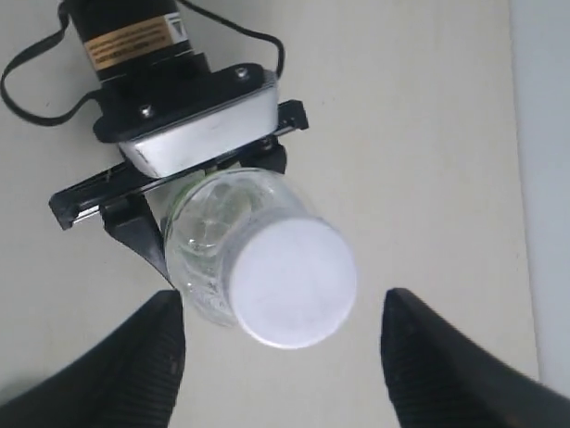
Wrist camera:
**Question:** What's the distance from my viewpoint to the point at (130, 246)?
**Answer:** 26.8 cm

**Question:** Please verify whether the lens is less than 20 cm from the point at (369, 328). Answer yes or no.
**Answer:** no

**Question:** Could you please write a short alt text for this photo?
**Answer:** A clear, rounded object with a white end sits beside a black and silver mechanical device on a pale surface.

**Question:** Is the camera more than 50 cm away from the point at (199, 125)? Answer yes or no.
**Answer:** no

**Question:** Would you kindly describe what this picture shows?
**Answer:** The picture shows a black and silver mechanical device with a cable next to a transparent, rounded object with a white end, with two dark, blurry fingertips at the bottom edge.

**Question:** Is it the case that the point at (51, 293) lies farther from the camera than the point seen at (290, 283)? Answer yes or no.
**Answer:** yes

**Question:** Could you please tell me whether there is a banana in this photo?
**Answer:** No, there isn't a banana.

